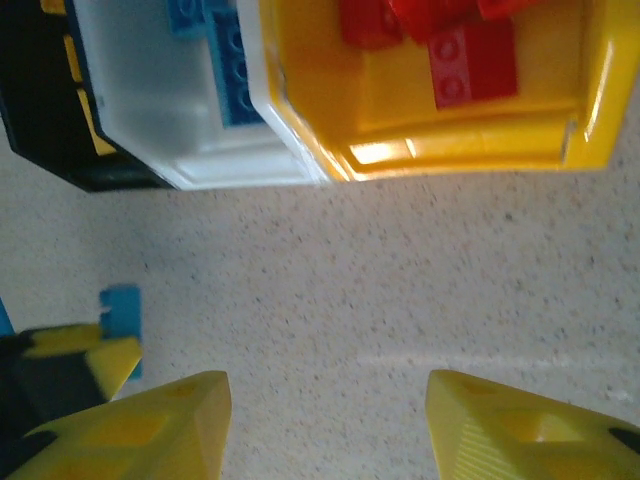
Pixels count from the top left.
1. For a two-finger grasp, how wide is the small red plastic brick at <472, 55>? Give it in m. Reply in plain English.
Looks like 0.036 meters.
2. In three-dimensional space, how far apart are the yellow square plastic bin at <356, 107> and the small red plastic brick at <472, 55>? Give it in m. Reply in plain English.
It comes to 0.062 meters.
